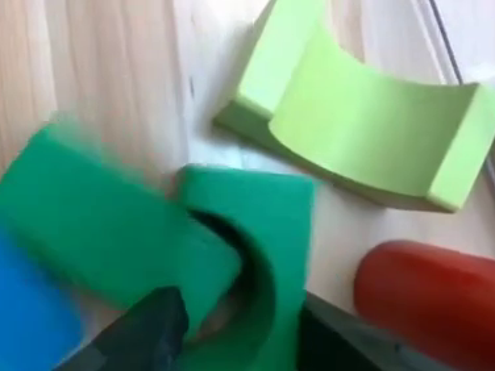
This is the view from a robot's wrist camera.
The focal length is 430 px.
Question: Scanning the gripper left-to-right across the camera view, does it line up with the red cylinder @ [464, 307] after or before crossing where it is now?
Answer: after

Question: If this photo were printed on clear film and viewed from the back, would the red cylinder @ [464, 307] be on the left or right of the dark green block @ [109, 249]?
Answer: left

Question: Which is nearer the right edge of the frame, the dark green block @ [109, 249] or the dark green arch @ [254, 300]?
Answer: the dark green arch

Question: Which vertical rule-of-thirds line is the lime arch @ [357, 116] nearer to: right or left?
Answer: right

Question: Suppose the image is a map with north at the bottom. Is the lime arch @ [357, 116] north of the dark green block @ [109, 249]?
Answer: no

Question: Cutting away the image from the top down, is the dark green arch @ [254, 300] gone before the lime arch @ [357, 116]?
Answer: no

